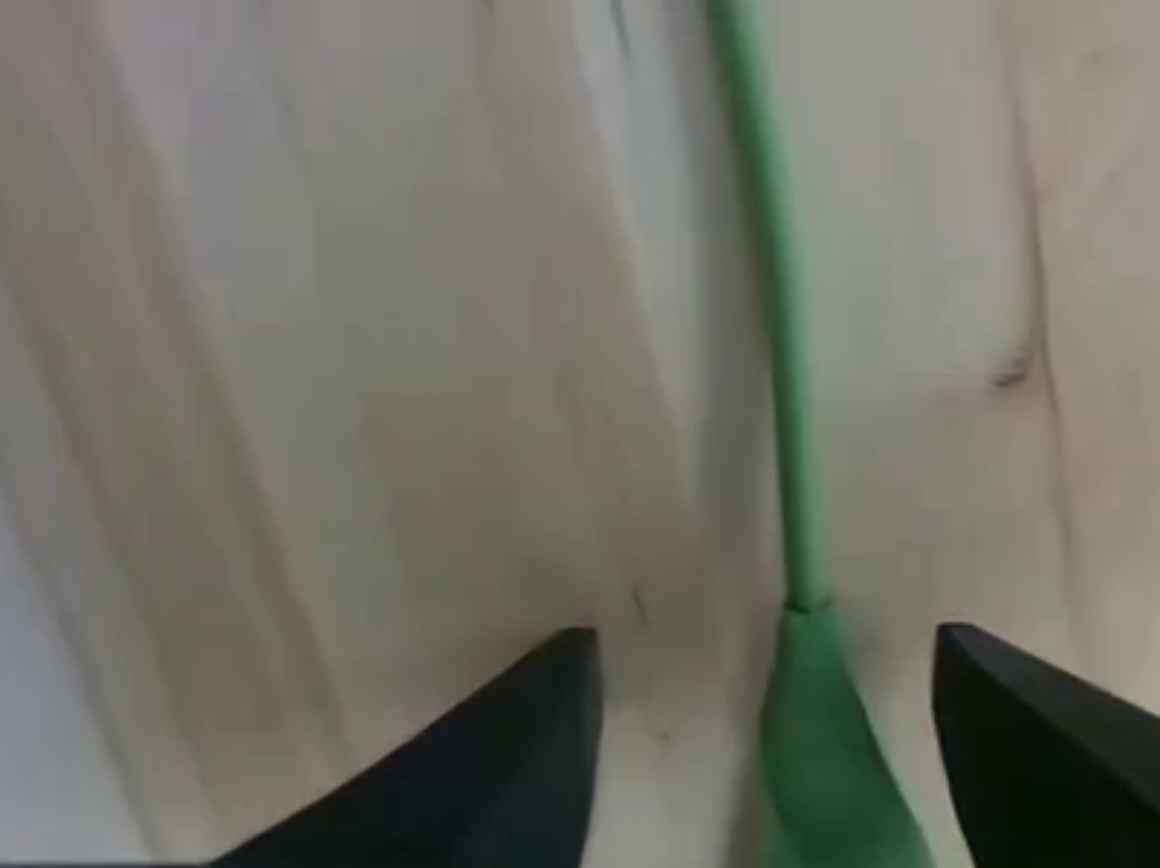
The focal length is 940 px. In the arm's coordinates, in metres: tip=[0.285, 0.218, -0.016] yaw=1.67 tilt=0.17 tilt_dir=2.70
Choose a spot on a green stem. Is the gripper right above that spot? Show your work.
Green stem: at (794, 420)
Spot straight below the gripper: (790, 669)
Gap right in the image: about -0.001 m
Gap up in the image: about 0.029 m
Image right, in the arm's axes = (cos(yaw), sin(yaw)) = (cos(1.67), sin(1.67)) = (-0.099, 0.995)
Image up, in the arm's axes = (-sin(yaw), cos(yaw)) = (-0.995, -0.099)
Move = gap right * image right + gap up * image up = -0.001 * (-0.099, 0.995) + 0.029 * (-0.995, -0.099) = (-0.029, -0.004) m
Target = tip + move = (0.285, 0.218) + (-0.029, -0.004) = (0.256, 0.214) m
Distance to move = sqrt((-0.029)^2 + (-0.004)^2) = 0.029 m
Lined up (within 0.02 m)? 0.029 >= 0.02, so no
